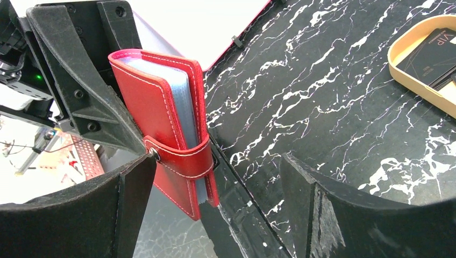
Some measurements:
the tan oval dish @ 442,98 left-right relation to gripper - right
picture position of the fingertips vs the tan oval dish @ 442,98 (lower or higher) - lower
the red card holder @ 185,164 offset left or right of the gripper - 0.6 inches to the left
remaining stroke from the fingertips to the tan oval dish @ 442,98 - 5.5 inches
